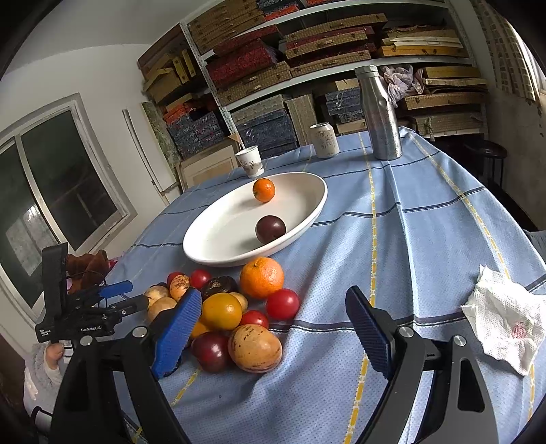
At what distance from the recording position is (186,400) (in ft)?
0.444

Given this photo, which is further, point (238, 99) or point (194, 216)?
point (238, 99)

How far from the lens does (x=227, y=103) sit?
1263 mm

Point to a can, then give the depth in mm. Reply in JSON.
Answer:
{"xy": [324, 140], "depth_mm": 486}

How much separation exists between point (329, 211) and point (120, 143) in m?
1.659

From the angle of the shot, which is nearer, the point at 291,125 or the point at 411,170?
the point at 411,170

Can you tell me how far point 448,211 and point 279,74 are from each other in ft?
4.317

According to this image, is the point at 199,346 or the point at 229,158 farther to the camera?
the point at 229,158

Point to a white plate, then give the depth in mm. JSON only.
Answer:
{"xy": [218, 235], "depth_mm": 370}

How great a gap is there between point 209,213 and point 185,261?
0.113 meters

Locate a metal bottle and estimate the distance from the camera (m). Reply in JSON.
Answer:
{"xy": [379, 112], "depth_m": 0.336}

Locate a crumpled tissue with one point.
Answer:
(505, 324)

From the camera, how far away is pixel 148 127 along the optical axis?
1.375 metres

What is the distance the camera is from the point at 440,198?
0.227 meters

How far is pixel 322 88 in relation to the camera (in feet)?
3.893

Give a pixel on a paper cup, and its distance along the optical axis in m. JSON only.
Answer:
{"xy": [251, 161], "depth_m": 0.586}

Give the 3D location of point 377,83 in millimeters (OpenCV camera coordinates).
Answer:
(205, -297, 303)

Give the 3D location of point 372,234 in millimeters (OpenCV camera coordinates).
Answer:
(119, 2, 236)

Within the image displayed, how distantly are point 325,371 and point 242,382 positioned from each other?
0.070 metres

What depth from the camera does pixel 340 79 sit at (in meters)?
1.082

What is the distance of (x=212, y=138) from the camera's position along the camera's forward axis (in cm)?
152.7

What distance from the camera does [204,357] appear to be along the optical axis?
0.149m

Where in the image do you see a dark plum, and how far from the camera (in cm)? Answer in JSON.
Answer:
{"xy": [270, 229], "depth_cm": 26.7}
